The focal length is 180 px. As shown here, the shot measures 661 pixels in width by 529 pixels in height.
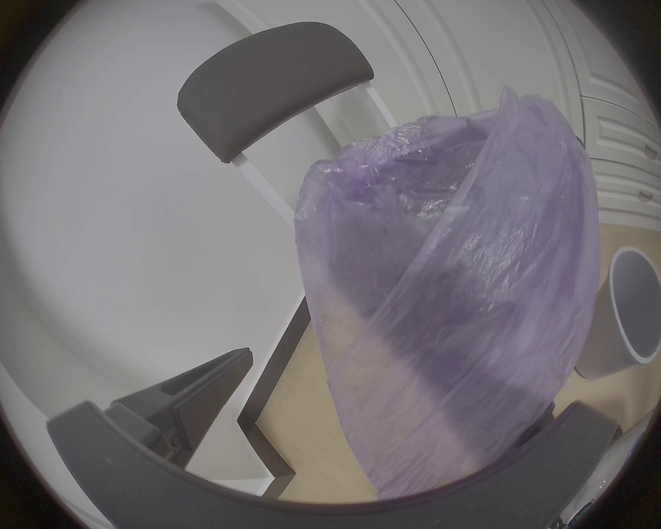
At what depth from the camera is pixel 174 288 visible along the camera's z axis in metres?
0.410

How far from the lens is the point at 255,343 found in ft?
1.927

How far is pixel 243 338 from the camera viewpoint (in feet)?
1.831

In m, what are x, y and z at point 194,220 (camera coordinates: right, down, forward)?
(-0.408, -0.135, 0.451)

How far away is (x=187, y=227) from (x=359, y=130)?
623 millimetres

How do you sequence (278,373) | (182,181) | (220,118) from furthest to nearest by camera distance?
1. (278,373)
2. (182,181)
3. (220,118)

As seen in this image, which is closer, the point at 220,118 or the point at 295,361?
the point at 220,118

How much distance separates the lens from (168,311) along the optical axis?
0.395 meters

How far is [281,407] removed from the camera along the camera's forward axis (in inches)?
21.72

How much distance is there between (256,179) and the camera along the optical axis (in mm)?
287

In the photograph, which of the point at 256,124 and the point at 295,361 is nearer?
the point at 256,124

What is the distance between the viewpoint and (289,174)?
669 millimetres

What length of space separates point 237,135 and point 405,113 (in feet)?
1.517

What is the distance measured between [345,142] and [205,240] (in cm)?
57.6

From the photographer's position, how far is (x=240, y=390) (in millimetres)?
530

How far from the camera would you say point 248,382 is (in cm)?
55.4

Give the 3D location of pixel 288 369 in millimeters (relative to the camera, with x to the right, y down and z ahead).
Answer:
(-169, 425, 655)

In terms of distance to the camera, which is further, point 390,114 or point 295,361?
point 295,361

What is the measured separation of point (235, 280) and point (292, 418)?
525 mm

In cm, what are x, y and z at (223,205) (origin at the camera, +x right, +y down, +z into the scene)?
(-34.5, -19.4, 51.4)

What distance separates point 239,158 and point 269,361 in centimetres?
66.7

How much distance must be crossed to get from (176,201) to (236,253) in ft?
0.819

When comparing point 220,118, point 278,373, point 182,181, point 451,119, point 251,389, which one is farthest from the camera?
point 278,373
